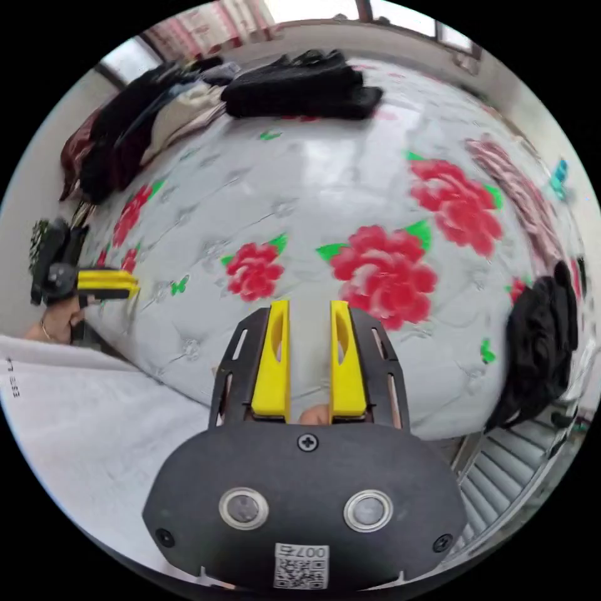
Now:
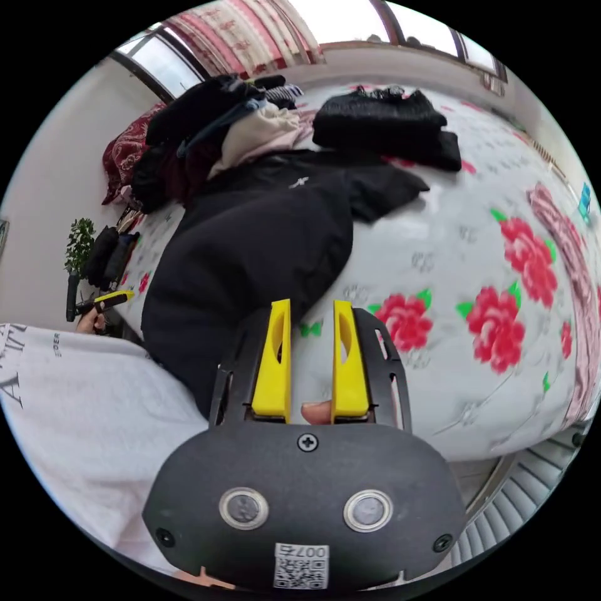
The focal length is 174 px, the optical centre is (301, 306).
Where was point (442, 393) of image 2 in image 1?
[297, 346]
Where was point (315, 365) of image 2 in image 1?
[181, 316]
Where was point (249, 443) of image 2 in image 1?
on the gripper
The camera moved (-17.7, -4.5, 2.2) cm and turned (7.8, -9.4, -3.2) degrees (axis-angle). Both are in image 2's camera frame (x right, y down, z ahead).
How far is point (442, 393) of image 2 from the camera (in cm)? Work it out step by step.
Same point in image 1: (297, 346)
Lens distortion: too large to triangulate
Estimated depth ≈ 18.4 cm
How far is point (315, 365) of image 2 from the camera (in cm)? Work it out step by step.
Same point in image 1: (181, 316)
Lens distortion: too large to triangulate
Estimated depth ≈ 25.3 cm
